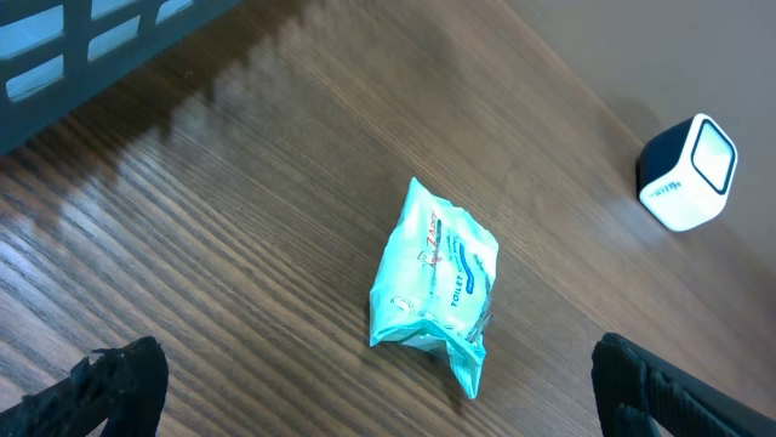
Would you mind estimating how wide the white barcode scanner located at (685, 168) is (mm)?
That'd be about 138 millimetres.
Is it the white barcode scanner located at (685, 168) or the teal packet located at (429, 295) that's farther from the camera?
My answer is the white barcode scanner.
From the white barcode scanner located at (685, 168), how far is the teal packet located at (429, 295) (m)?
Just about 0.420 metres.
